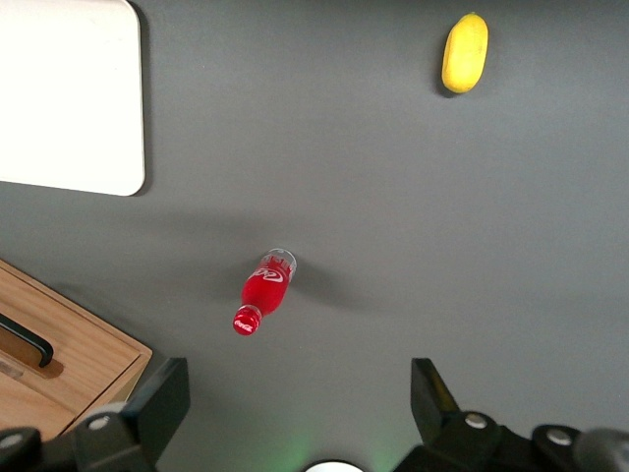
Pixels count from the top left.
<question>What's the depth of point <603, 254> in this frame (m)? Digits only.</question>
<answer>0.542</answer>
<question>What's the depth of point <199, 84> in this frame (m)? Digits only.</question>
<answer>0.523</answer>
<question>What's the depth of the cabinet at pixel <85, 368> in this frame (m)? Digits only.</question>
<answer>0.553</answer>
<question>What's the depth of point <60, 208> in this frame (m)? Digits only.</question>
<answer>0.597</answer>
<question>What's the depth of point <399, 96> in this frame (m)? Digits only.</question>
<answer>0.505</answer>
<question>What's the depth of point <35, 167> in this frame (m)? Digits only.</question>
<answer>0.578</answer>
